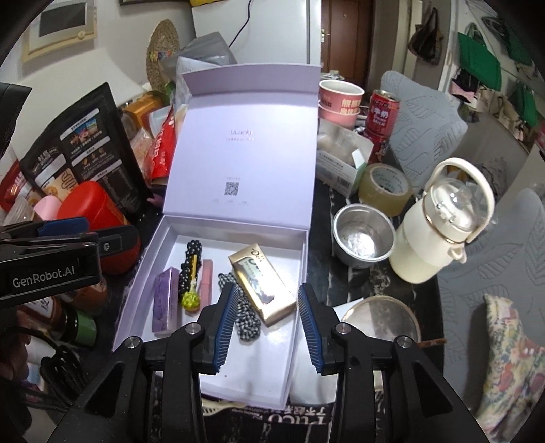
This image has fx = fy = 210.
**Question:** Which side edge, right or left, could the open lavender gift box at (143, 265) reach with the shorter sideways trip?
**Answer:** left

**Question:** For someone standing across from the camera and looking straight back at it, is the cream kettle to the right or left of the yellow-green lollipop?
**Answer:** left

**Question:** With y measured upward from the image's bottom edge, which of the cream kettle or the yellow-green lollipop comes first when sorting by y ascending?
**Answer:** the yellow-green lollipop

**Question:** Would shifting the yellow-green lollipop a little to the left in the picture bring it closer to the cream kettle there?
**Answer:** no

